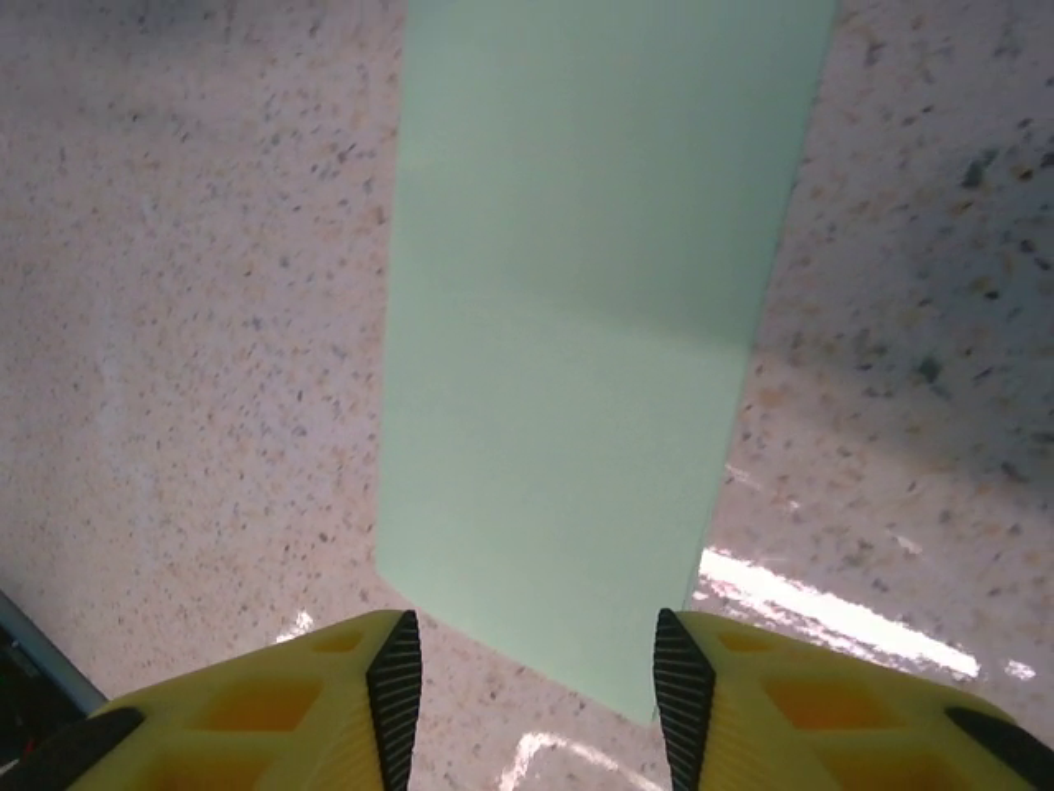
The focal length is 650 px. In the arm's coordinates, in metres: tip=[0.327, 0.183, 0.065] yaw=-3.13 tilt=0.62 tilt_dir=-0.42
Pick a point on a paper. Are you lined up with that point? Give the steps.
Paper: at (587, 313)
Spot straight below the gripper: (682, 511)
Offset right in the image ≈ -0.024 m
Offset up in the image ≈ 0.042 m
Image right, in the arm's axes = (cos(yaw), sin(yaw)) = (cos(-3.13), sin(-3.13)) = (-1.000, -0.012)
Image up, in the arm's axes = (-sin(yaw), cos(yaw)) = (0.012, -1.000)
Move = offset right * image right + offset up * image up = -0.024 * (-1.000, -0.012) + 0.042 * (0.012, -1.000) = (0.025, -0.042) m
Goal = tip + move = (0.327, 0.183) + (0.025, -0.042) = (0.352, 0.141) m
Distance to move = sqrt(0.025^2 + (-0.042)^2) = 0.049 m
Lined up (within 0.02 m)? 0.049 >= 0.02, so no
